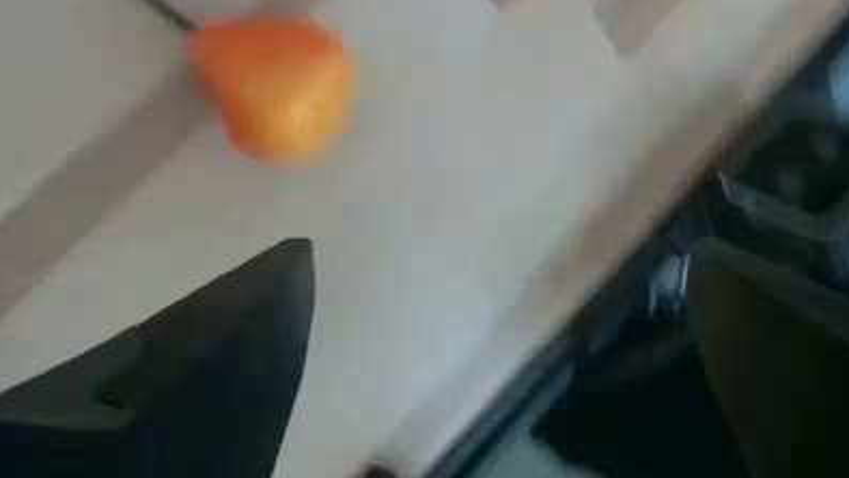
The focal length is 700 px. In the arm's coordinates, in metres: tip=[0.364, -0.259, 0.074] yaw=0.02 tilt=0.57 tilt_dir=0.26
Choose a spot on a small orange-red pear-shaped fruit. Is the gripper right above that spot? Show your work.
Small orange-red pear-shaped fruit: pixel (276, 67)
Going straight down, the gripper lands at: (329, 168)
Offset right in the picture ~ -0.018 m
Offset up in the picture ~ 0.027 m
Picture right, in the arm's axes = (cos(yaw), sin(yaw)) = (cos(0.02), sin(0.02)) = (1.000, 0.020)
Picture up, in the arm's axes = (-sin(yaw), cos(yaw)) = (-0.020, 1.000)
Move = offset right * picture right + offset up * picture up = -0.018 * (1.000, 0.020) + 0.027 * (-0.020, 1.000) = (-0.019, 0.027) m
Target = tip + move = (0.364, -0.259) + (-0.019, 0.027) = (0.345, -0.232) m
Distance to move = sqrt((-0.019)**2 + 0.027**2) = 0.033 m
Lined up (within 0.02 m)? 0.033 >= 0.02, so no
